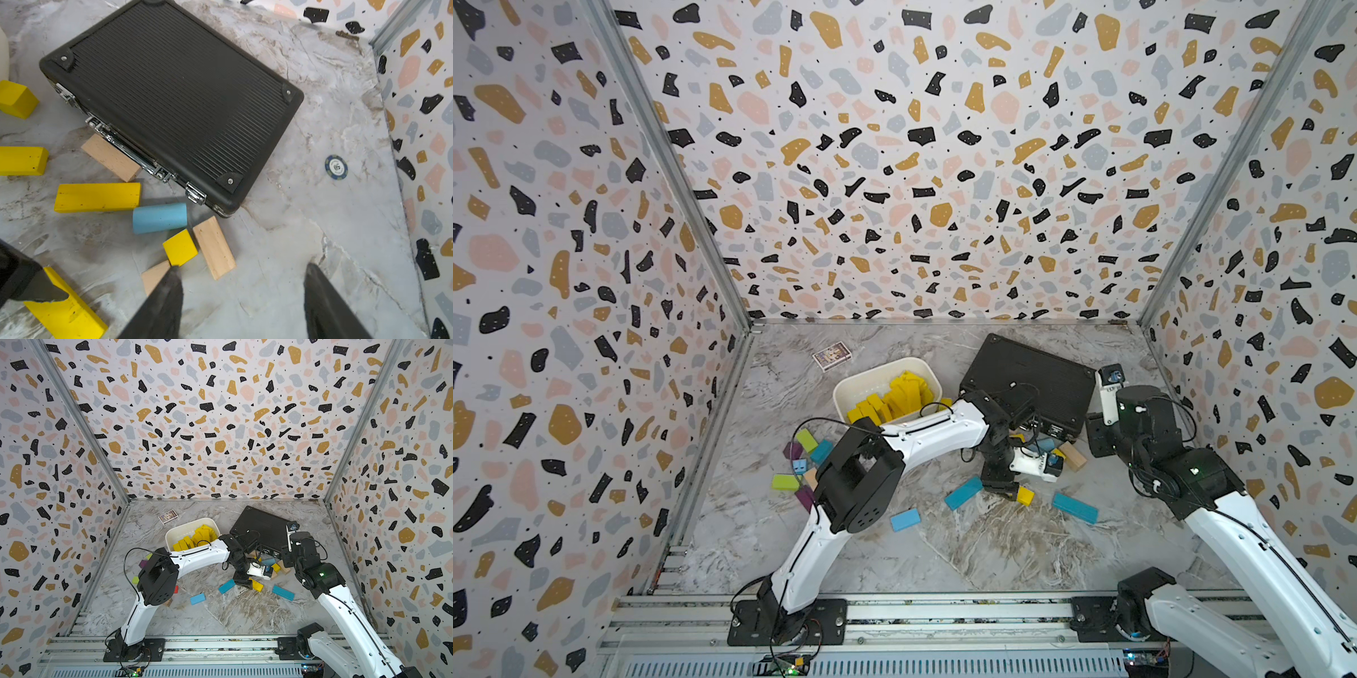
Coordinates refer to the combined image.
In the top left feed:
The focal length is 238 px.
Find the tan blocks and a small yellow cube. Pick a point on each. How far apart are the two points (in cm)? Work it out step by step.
Tan blocks: pixel (214, 250), depth: about 27.6 cm
Small yellow cube: pixel (181, 246), depth: about 26.9 cm
Gap in the image plane: about 3.9 cm
Depth gap = 27.6 - 26.9 = 0.7 cm
Distance = sqrt(gap in the image plane^2 + depth gap^2) = sqrt(3.9^2 + 0.7^2) = 4.0 cm
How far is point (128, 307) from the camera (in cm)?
26.1
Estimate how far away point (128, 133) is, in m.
0.282
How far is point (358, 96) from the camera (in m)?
0.470
